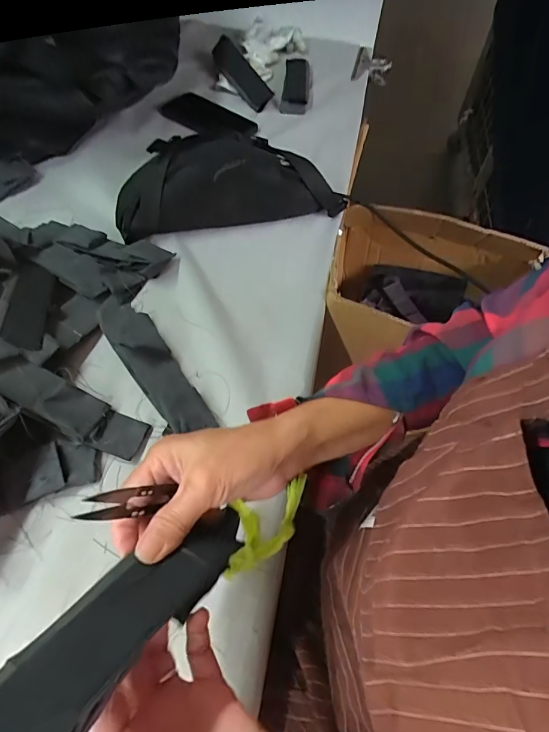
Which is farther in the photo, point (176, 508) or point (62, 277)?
point (62, 277)

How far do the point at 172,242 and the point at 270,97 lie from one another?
0.359 meters

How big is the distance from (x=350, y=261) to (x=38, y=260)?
702 mm

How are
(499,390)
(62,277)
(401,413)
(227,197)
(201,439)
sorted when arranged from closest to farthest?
(499,390)
(201,439)
(401,413)
(62,277)
(227,197)

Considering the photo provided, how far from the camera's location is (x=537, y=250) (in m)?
0.731

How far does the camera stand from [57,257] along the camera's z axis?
0.505 metres

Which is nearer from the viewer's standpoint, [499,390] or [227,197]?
[499,390]

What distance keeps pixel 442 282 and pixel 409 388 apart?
2.535 feet

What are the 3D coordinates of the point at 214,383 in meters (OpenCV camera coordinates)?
(-0.067, 0.020, 0.469)

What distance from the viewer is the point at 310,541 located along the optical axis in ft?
1.448

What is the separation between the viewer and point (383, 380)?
1.065 feet

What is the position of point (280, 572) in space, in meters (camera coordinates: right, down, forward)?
(0.005, 0.185, 0.376)

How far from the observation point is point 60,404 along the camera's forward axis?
0.408 metres

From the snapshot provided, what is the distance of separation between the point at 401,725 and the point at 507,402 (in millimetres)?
157

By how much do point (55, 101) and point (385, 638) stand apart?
0.735 metres

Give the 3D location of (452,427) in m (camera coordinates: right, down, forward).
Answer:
(0.105, 0.037, 0.248)

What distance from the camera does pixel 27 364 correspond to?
16.62 inches

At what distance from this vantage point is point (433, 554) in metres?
0.197

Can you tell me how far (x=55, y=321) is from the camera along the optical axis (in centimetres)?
46.7

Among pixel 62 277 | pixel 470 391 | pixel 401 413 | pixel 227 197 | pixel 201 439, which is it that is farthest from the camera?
pixel 227 197

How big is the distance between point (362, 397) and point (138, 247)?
0.357 metres

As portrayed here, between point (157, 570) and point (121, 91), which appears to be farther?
point (121, 91)

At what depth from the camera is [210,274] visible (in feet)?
1.773
